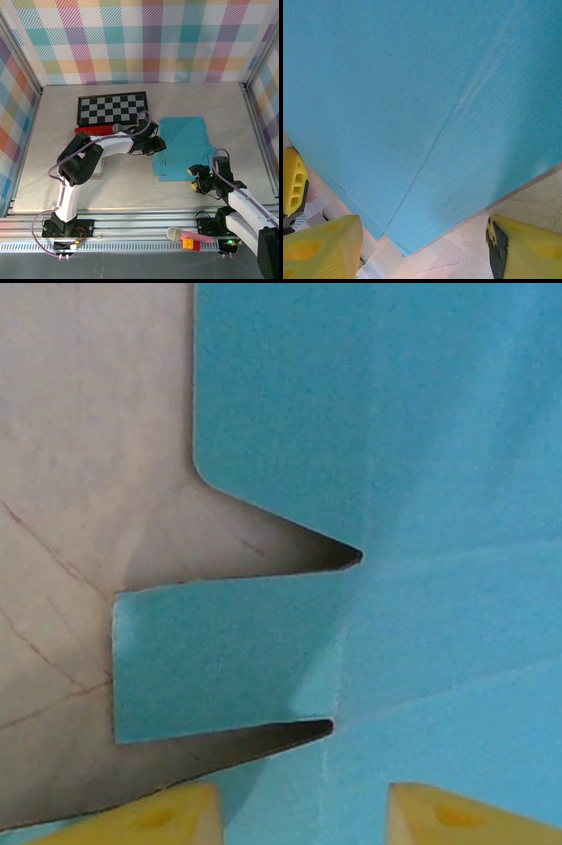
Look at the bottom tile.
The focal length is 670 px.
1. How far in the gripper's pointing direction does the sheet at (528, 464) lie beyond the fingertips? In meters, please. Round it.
about 0.06 meters
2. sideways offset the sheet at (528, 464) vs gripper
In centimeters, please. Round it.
right: 5 centimeters
